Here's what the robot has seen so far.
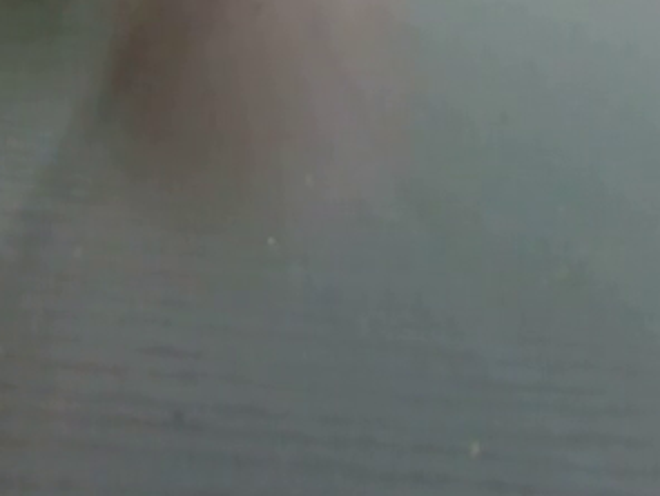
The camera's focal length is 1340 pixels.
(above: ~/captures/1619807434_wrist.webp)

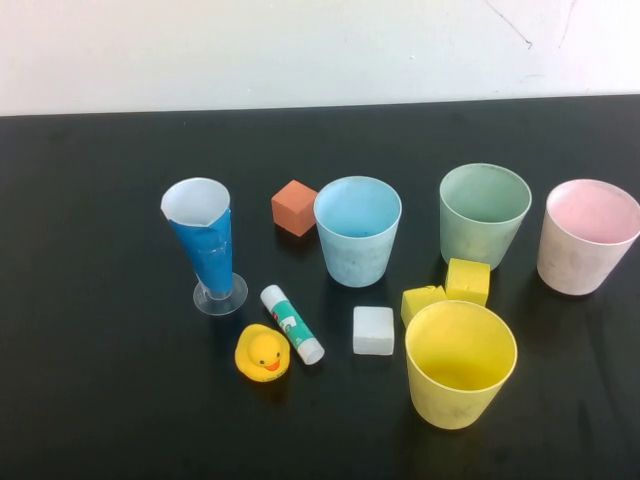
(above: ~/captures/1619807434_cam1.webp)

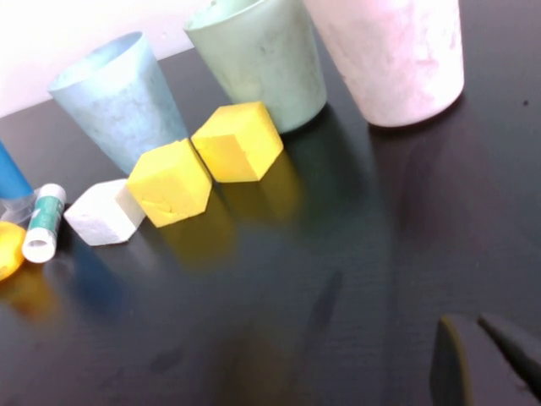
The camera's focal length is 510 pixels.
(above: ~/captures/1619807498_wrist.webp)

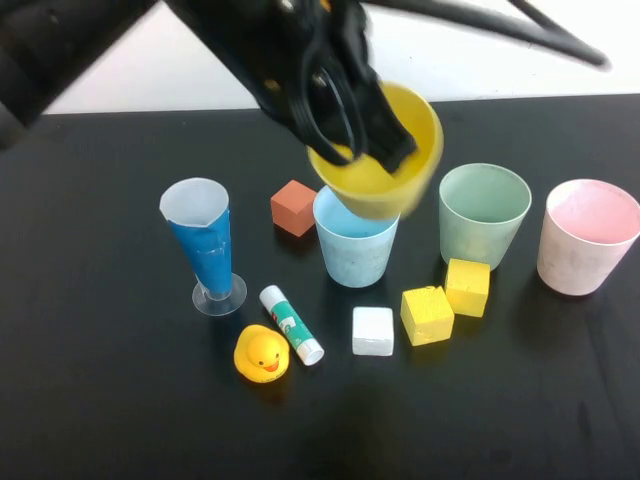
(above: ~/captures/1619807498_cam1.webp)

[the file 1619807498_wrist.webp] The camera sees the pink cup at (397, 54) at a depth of 0.248m.
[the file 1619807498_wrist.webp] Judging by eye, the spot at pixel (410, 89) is 0.261m from the camera.
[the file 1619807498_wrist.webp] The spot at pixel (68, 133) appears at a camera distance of 0.529m.
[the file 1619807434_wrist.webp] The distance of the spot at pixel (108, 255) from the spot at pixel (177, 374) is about 0.022m.
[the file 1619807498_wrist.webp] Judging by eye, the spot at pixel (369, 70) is 0.257m from the camera.
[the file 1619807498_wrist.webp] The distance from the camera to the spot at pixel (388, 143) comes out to 0.273m.
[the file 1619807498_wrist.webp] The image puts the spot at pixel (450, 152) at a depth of 0.246m.
